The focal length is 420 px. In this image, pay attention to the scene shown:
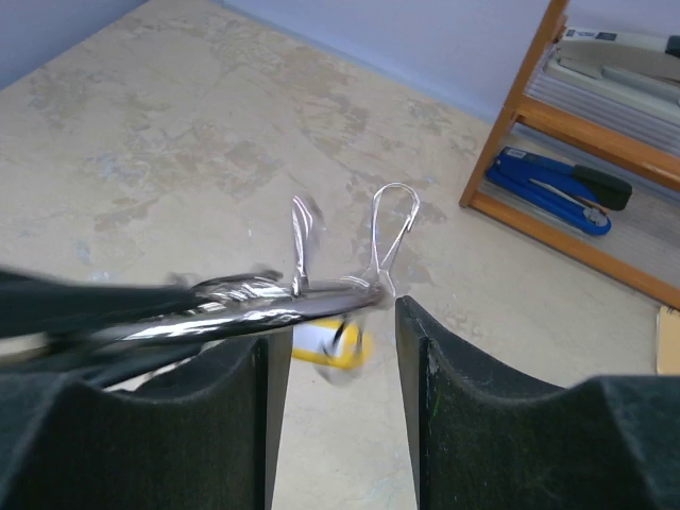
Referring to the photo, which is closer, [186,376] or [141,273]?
[186,376]

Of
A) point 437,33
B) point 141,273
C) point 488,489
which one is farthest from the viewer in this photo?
point 437,33

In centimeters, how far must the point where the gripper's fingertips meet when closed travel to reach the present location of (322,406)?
26.2

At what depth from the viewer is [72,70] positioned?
58.9 centimetres

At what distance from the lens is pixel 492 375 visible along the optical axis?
0.257 feet

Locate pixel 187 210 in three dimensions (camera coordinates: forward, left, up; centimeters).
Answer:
(48.1, 18.4, 5.7)

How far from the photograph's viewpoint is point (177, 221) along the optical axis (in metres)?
0.473

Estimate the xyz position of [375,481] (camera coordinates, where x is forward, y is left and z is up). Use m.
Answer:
(0.355, -0.024, -0.189)

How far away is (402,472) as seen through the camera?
1.180ft

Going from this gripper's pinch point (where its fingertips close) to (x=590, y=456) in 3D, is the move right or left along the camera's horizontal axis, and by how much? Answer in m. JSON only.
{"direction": "right", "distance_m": 0.023}

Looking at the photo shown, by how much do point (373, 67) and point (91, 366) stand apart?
0.646 metres

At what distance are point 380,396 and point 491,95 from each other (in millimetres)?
443

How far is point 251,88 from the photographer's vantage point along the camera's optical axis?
0.589 metres

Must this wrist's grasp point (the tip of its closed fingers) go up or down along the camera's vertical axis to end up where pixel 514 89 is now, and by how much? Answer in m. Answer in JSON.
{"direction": "up", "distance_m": 0.161}

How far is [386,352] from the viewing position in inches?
16.18

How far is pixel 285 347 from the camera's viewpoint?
0.125 metres

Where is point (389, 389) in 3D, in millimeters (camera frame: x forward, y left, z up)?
(394, -40, -122)

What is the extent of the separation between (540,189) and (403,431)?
321 mm

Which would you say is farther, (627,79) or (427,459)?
(627,79)

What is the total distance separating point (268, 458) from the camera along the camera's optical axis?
0.328ft

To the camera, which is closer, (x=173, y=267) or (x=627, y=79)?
(x=627, y=79)

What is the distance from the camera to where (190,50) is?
0.626 m

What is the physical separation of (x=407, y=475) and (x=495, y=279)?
22.2cm

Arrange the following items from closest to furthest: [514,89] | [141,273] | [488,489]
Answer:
1. [488,489]
2. [514,89]
3. [141,273]

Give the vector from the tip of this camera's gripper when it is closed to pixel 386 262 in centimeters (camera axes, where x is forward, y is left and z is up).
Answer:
(31.1, -4.4, 1.3)

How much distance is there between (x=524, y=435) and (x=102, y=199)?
0.540 meters

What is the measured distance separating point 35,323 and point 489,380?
81 millimetres
